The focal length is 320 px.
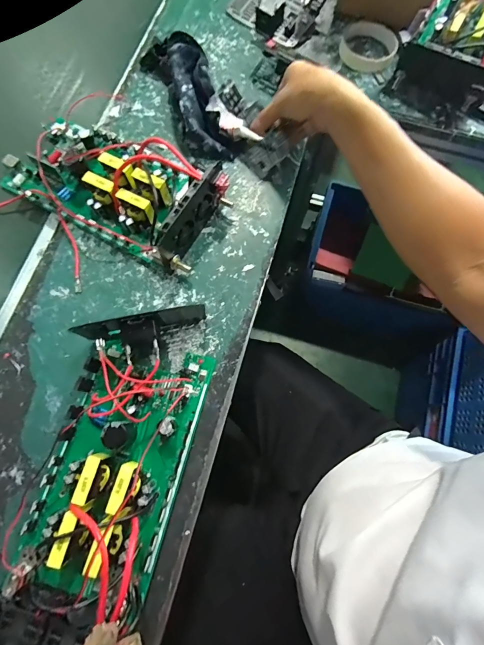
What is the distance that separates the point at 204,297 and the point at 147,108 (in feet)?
0.99

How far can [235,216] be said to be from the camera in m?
0.43

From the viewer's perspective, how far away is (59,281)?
39.1cm

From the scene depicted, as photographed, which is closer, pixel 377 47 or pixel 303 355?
pixel 377 47

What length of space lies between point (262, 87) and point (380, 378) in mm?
897

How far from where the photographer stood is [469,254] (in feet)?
1.01

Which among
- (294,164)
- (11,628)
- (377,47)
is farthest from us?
(377,47)

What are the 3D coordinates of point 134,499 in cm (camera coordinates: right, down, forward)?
(-10.3, 16.8, 30.8)

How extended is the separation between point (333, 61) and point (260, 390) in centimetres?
53.6

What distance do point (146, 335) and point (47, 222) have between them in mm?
223

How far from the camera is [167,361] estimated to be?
0.37m

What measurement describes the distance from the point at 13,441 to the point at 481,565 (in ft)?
1.37

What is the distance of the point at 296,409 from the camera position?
52.4 cm

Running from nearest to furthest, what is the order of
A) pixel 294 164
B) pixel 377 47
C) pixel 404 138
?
pixel 404 138, pixel 294 164, pixel 377 47

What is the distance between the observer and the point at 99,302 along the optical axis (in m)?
0.39

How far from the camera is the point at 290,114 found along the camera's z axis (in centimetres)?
39.0

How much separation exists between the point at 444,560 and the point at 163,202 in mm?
440

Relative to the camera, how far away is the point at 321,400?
1.751 feet

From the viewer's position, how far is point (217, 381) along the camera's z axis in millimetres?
373

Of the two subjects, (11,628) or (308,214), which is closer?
(11,628)

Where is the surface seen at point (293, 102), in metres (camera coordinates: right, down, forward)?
(0.060, -0.255, 0.375)

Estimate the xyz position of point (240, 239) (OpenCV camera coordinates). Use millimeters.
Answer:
(-2, -108, 419)

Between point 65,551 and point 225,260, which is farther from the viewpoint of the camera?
point 225,260
